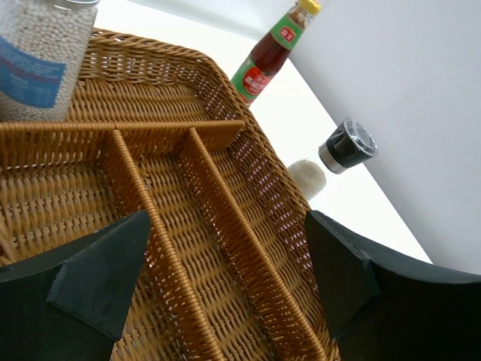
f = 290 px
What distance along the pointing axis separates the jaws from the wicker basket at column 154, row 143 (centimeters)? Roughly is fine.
Close to 14 cm.
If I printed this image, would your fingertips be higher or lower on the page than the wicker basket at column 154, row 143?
The fingertips are lower in the image.
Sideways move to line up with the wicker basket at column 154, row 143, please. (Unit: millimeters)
I'd say 79 mm to the left.
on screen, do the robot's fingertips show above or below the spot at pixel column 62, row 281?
The robot's fingertips appear above the spot at pixel column 62, row 281 in the photo.
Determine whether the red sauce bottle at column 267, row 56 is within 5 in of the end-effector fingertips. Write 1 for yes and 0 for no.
0
